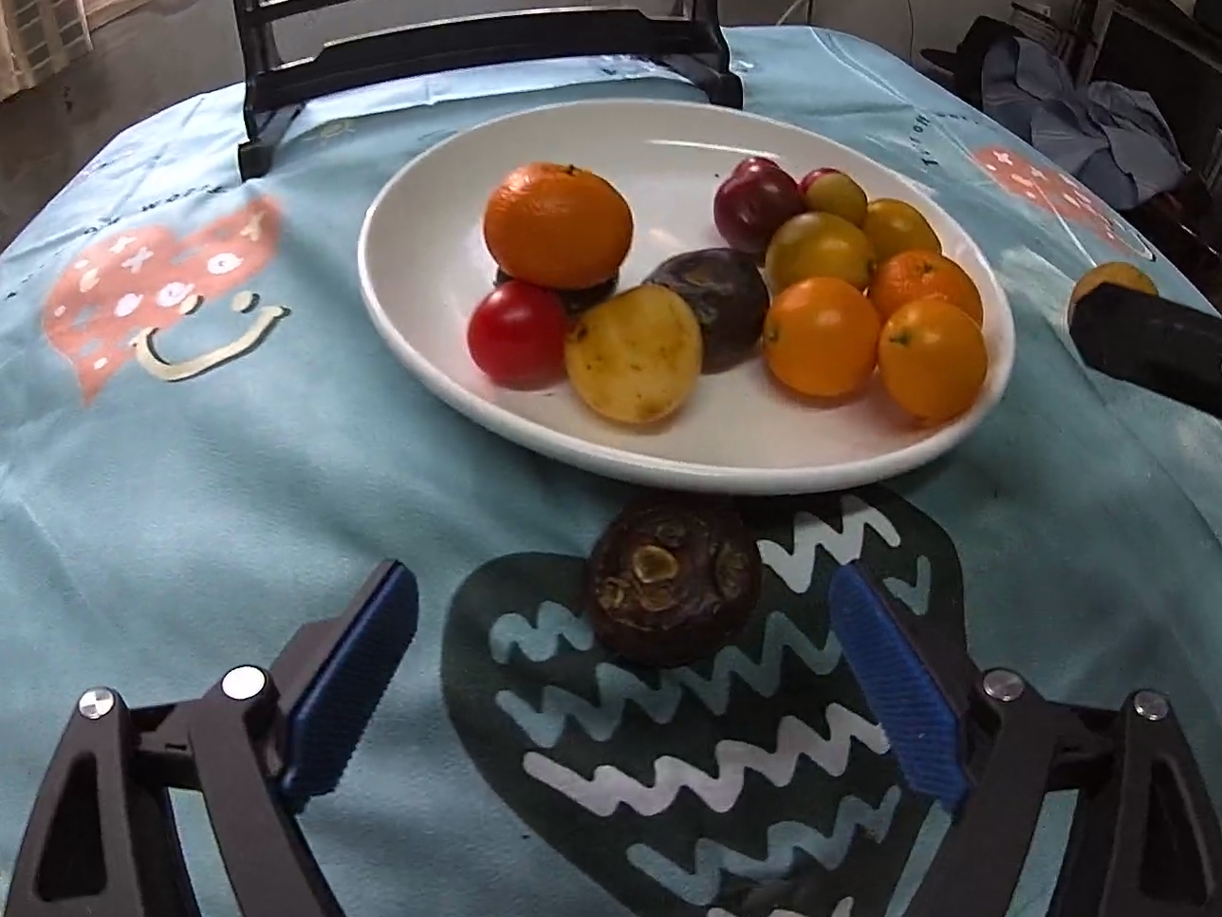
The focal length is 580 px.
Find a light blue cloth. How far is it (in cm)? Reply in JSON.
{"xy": [145, 537], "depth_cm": 13.9}
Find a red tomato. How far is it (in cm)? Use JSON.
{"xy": [514, 335], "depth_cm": 16.6}
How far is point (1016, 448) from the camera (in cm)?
18.2
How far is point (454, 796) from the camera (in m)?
0.110
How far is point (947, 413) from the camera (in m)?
0.153
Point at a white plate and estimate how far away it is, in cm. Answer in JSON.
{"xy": [424, 263], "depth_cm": 20.9}
